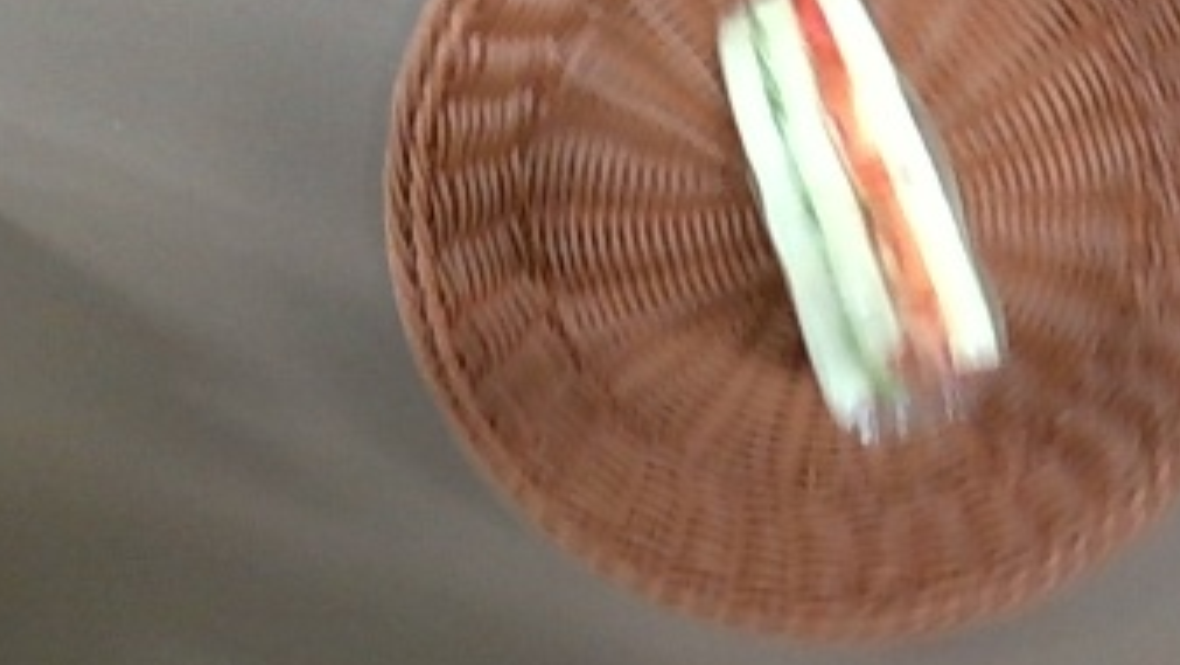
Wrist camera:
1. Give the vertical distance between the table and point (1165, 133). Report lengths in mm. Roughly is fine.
15 millimetres
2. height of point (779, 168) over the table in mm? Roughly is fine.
63 millimetres
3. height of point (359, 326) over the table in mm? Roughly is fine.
0 millimetres
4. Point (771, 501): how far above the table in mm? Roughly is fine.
18 millimetres
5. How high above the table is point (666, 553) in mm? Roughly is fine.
41 millimetres
